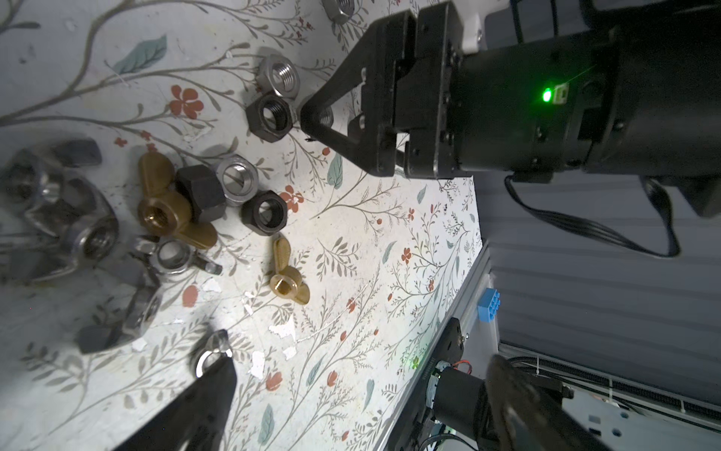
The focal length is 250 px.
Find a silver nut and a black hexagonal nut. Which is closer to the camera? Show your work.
Silver nut: pixel (279, 80), depth ≈ 16.2 cm
Black hexagonal nut: pixel (199, 185), depth ≈ 11.6 cm
Comparison: 11.6 < 16.2
Closer to the camera: black hexagonal nut
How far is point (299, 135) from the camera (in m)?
0.183
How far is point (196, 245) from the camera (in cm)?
12.7
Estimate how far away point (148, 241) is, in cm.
11.5
